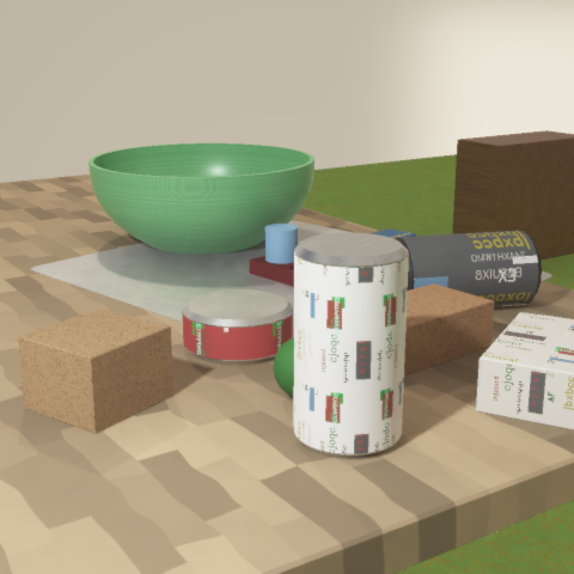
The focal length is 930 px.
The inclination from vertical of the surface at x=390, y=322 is 0°.
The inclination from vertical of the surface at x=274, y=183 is 4°.
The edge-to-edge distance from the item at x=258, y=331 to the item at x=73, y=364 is 59 millimetres.
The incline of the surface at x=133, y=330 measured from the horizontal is 0°.
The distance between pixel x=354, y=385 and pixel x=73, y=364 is 176 millimetres.
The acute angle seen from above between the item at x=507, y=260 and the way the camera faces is 77°.
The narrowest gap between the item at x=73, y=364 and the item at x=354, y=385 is 97 millimetres.
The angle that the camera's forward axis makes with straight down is 73°.
